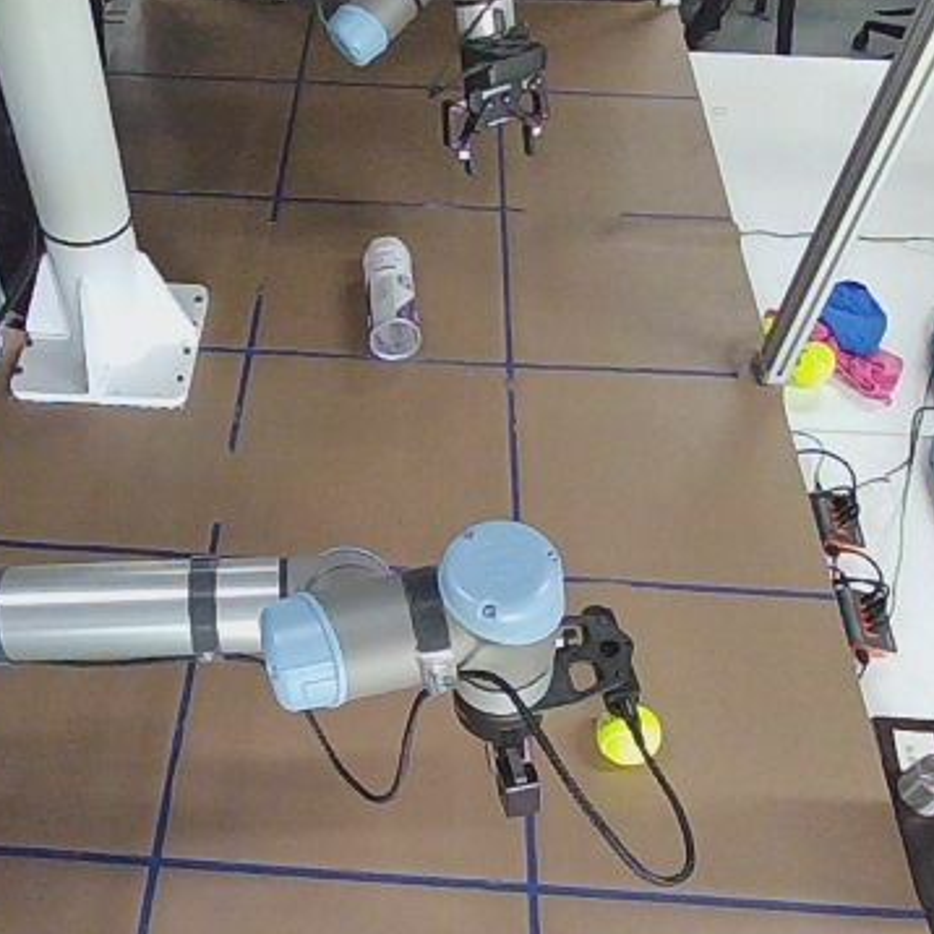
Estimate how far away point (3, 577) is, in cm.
73.1
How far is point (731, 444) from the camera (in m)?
1.37
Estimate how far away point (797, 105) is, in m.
2.09
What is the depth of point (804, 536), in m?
1.27
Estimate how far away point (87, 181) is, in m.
1.21
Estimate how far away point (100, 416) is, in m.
1.40
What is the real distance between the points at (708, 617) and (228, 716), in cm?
60.7
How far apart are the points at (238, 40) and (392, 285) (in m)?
0.96
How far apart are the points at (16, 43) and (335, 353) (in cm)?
59.0
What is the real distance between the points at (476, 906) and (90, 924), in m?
0.40
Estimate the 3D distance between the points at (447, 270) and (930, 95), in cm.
71.1
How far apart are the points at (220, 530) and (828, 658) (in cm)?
77.3
